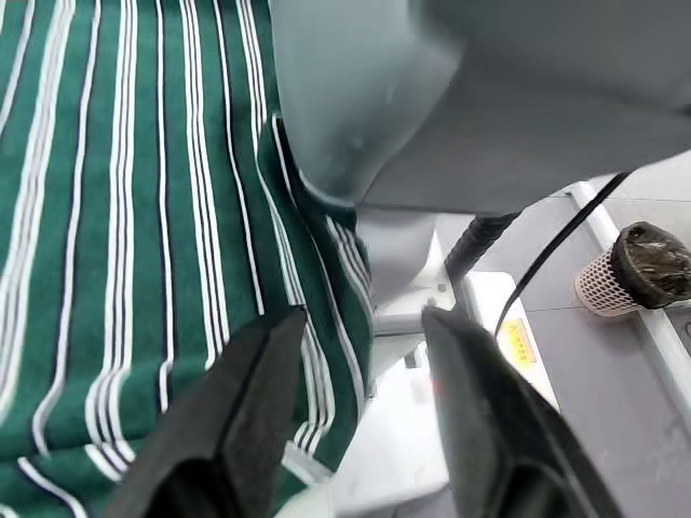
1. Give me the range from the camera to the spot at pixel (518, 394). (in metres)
Roughly 0.064 metres.
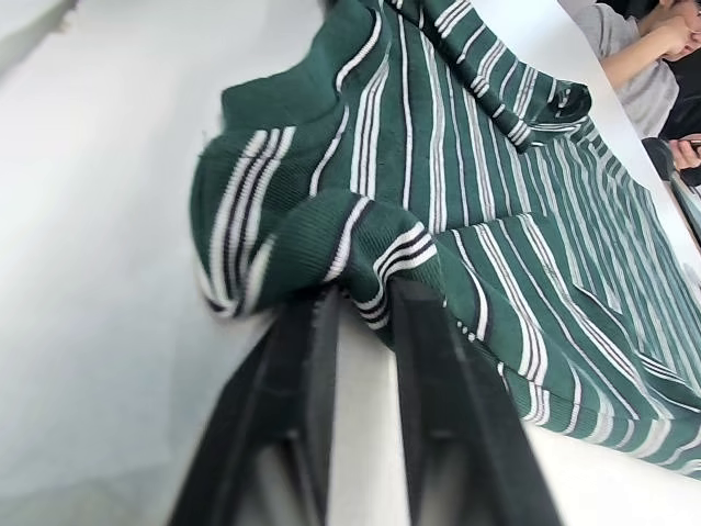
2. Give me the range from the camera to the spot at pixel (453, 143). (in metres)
Roughly 0.193 metres.
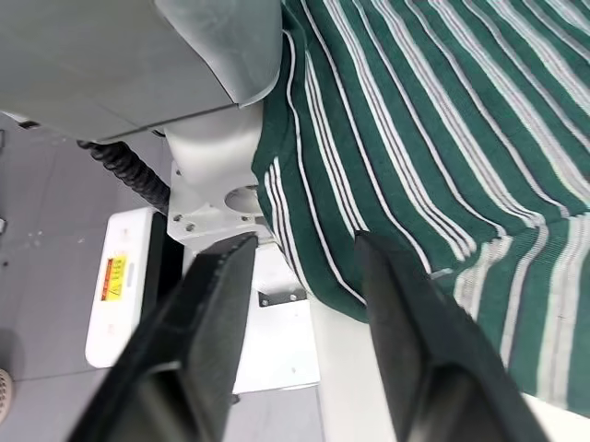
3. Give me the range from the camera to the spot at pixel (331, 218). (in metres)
Roughly 0.154 metres.
